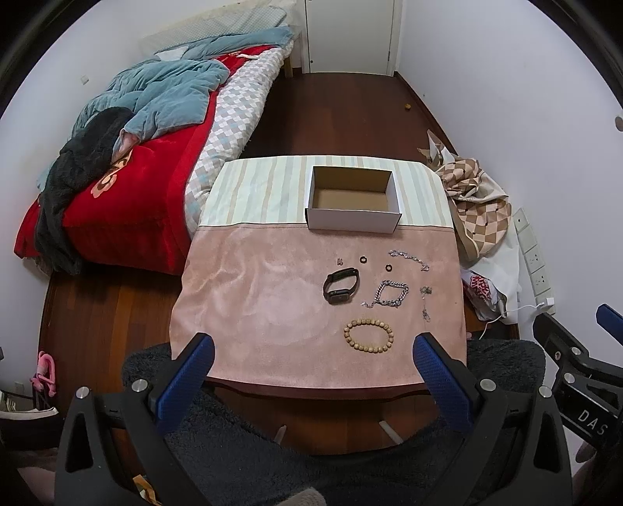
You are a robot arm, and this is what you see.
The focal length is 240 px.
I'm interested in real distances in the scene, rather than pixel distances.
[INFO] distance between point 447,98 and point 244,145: 1.317 m
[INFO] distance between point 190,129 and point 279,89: 1.526 m
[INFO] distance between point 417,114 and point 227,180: 1.645 m
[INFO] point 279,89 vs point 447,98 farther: point 279,89
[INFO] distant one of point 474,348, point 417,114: point 417,114
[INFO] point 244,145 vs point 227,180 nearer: point 227,180
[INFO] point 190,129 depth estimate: 0.621 m
